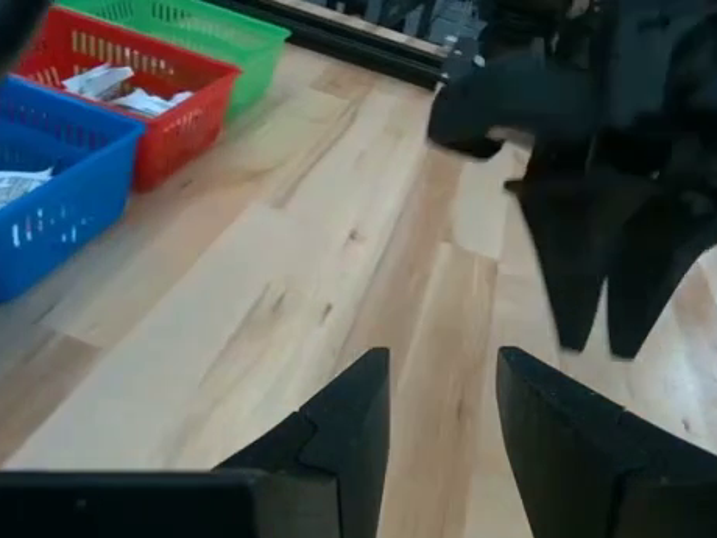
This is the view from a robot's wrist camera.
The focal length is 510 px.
Please say if the blue bin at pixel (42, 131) is on the left or right of the tool. Reply in plain English. To bring the tool in line with the blue bin, nudge it left.
Where does the blue bin lie vertically with respect to the gripper's line of approach, according to the wrist camera in meters? Round it. Reply in plain English. In the wrist view, the vertical jog that puts the tool tip in line with the blue bin is 0.04m up.
If the hand keeps moving straight where it points, how far until the fingertips are level with the blue bin in meters? Round it. Reply in plain English. In the gripper's forward direction, the gap from the tips to the blue bin measures 0.20m.
